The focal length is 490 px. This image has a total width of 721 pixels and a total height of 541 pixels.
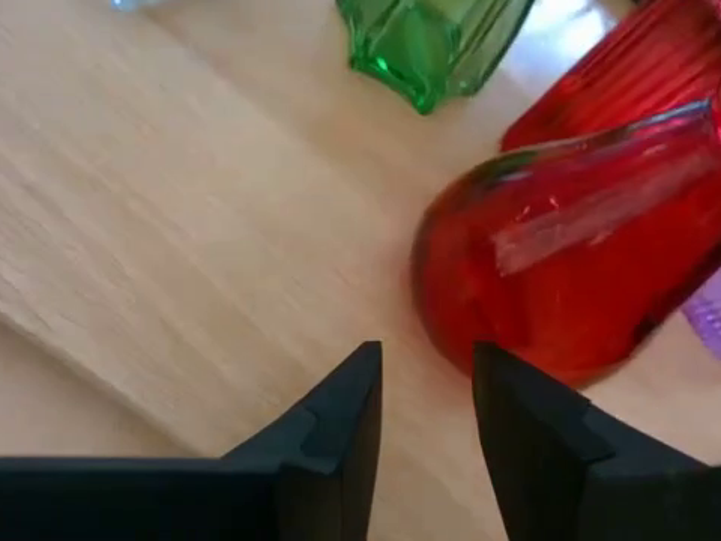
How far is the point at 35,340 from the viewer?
0.347 feet

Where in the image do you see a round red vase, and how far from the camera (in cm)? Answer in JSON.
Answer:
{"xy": [573, 257], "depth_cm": 10.3}

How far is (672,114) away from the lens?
0.093 meters

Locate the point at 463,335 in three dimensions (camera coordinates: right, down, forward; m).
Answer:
(0.026, 0.017, 0.124)

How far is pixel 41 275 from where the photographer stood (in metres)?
0.109

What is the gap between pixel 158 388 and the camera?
0.361ft

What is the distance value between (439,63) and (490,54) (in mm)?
18

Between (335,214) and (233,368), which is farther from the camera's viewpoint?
(335,214)

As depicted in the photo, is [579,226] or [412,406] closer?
[579,226]

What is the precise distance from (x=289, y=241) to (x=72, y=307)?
0.054 m

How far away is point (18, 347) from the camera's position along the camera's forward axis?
0.137 m

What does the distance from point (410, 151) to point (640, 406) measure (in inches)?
4.87

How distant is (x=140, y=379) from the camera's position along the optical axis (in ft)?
0.359

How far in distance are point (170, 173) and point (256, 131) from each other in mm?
30

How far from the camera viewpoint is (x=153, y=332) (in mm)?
114

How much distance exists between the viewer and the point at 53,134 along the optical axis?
122mm

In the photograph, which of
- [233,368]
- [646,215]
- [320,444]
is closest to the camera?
[320,444]

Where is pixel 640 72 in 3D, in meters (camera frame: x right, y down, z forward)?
(0.085, -0.060, 0.143)
